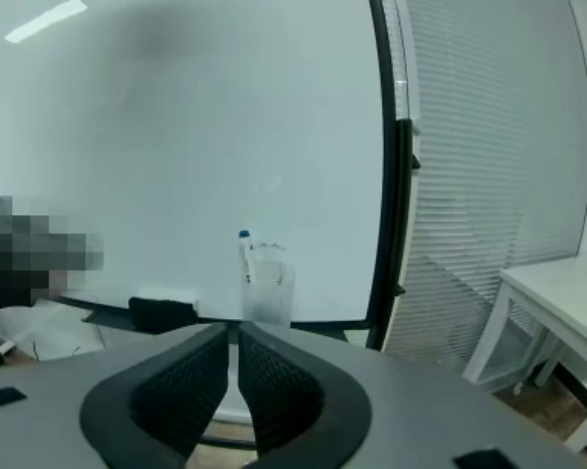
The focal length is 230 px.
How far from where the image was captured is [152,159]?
278 mm

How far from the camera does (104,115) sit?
246 millimetres

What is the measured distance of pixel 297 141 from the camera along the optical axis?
0.960ft

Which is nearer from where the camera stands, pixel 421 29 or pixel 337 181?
pixel 337 181

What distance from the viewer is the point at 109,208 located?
0.959 feet

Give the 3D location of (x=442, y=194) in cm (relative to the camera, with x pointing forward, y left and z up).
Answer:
(65.7, -45.1, 10.7)

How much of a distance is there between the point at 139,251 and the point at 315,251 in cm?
27.7

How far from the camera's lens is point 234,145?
286 millimetres

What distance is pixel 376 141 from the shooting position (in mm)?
303

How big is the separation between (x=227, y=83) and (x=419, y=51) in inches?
23.91

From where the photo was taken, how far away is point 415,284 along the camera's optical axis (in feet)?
2.49

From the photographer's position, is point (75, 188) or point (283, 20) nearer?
point (283, 20)

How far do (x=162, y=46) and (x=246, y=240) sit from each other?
12.35 inches

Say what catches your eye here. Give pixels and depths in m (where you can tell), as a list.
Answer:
- dark eraser (159,312): 0.327 m
- marker (245,248): 0.330 m
- clear cup (271,289)

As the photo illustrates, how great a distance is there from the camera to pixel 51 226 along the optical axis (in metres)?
0.29

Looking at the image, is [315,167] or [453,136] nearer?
[315,167]

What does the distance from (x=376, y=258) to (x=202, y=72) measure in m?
0.37

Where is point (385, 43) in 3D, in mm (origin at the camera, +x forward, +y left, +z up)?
(260, -144, 258)
